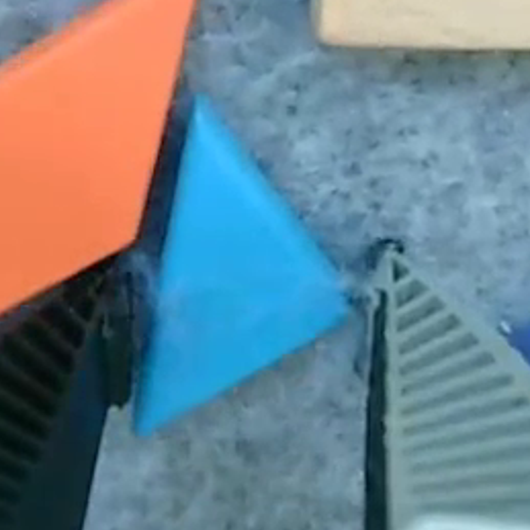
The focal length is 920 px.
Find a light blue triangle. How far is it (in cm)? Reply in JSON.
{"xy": [250, 289], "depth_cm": 11.0}
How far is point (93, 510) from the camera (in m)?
0.140
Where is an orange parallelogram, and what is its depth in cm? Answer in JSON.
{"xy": [13, 183], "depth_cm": 10.7}
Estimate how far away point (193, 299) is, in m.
0.110
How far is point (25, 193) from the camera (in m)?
0.107
